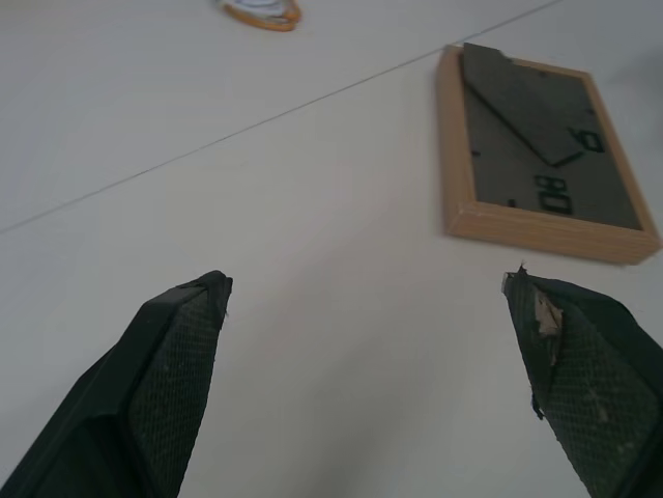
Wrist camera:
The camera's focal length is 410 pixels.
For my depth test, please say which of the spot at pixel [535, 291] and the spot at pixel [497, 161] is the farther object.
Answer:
spot at pixel [497, 161]
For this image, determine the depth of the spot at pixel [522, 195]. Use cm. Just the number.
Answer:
24.5
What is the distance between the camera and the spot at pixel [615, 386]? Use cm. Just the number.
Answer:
6.3
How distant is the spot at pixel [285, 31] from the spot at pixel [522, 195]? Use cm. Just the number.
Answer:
24.9
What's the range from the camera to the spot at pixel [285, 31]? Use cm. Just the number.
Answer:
35.6
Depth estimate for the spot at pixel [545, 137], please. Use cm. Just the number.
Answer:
27.5
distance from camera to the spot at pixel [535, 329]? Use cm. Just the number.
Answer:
8.6
